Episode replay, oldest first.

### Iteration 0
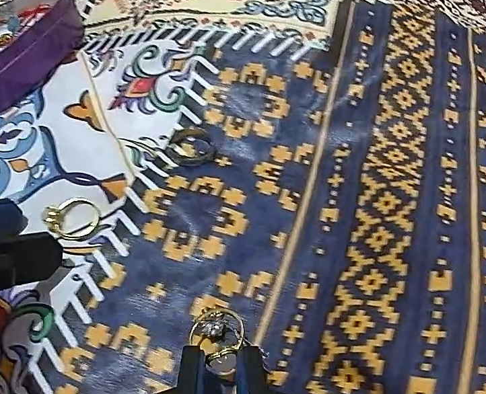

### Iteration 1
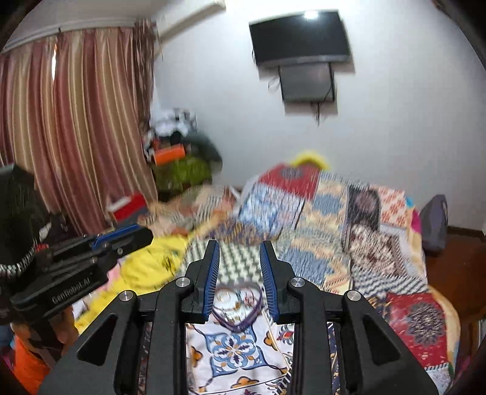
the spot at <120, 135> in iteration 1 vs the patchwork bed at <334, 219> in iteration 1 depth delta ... 94 centimeters
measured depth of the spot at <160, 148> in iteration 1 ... 157 centimeters
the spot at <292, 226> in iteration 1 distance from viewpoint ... 62 centimeters
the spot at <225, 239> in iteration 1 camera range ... 61 centimeters
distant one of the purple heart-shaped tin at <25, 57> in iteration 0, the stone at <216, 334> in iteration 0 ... the purple heart-shaped tin
